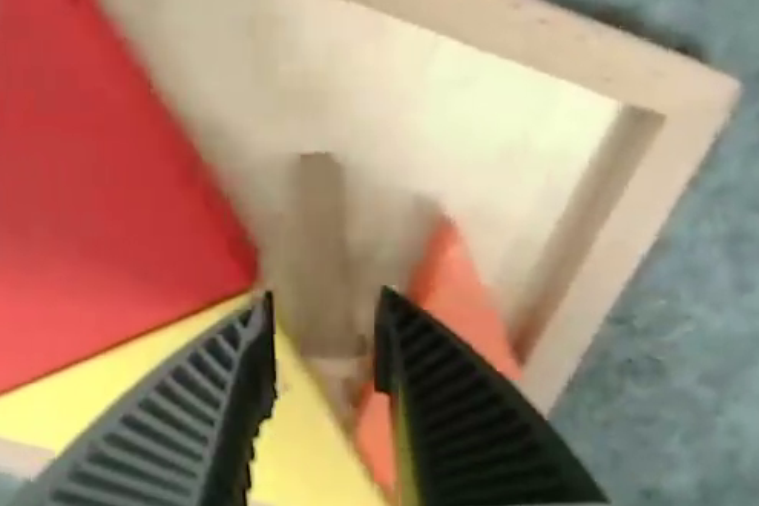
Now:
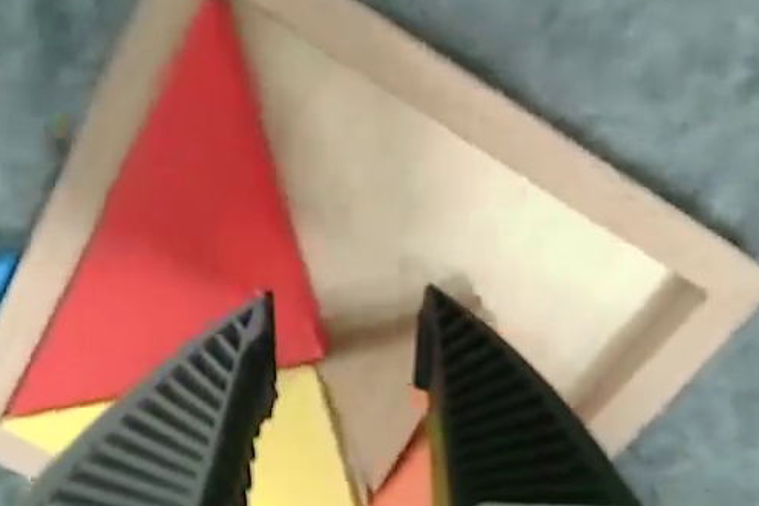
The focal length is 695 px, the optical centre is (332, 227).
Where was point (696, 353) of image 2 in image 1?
[662, 203]
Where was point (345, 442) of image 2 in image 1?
[314, 376]
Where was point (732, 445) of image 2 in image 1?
[730, 295]
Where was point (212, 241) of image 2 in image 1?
[108, 196]
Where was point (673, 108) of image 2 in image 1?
out of view
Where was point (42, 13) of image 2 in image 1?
out of view
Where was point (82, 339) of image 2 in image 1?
[10, 328]
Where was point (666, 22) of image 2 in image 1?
out of view
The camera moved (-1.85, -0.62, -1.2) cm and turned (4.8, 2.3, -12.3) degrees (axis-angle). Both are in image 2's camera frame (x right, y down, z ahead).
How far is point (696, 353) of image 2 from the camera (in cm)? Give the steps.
Same point in image 1: (662, 203)
Lens distortion: small
With the camera's turn undone = (662, 203) rotated by (-4.8, -2.3, 12.3) degrees = (621, 328)
Parallax in x = 621 - 696 = -75 px
Pixels from centre = 621 - 332 = 289 px
Depth = (focal length * move right - pixels from centre * move ahead) / parallax = (695 * (-1.85) - 289 * (-1.2)) / (-75) = (-1285.75 - (-346.8)) / (-75) = -938.95 / (-75) = 12.5 cm
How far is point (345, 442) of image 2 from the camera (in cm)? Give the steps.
Same point in image 1: (314, 376)
Lens distortion: small
With the camera's turn undone = (314, 376) rotated by (-4.8, -2.3, 12.3) degrees = (247, 428)
Parallax in x = 247 - 345 = -98 px
Pixels from centre = 247 - 332 = -85 px
Depth = (focal length * move right - pixels from centre * move ahead) / parallax = (695 * (-1.85) - (-85) * (-1.2)) / (-98) = (-1285.75 - 102) / (-98) = -1387.75 / (-98) = 14.2 cm
